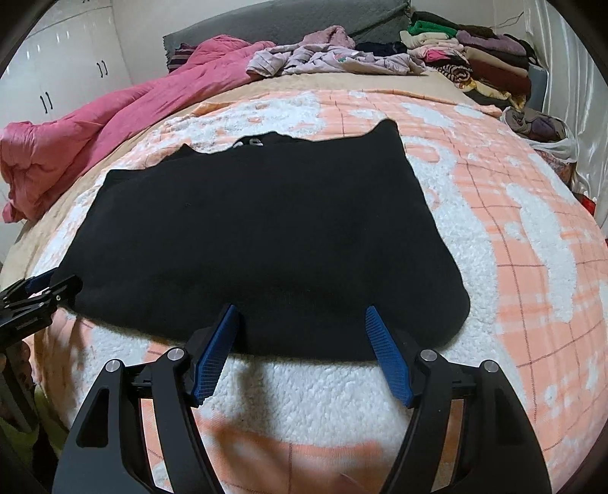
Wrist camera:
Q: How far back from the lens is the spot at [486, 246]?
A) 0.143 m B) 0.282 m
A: A
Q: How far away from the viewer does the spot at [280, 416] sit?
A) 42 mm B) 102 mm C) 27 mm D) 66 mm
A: B
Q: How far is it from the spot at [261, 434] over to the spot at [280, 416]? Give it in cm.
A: 1.6 cm
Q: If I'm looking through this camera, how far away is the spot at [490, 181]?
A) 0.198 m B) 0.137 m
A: A
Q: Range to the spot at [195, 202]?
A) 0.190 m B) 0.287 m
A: A
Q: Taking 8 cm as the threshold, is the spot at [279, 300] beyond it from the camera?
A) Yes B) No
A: A
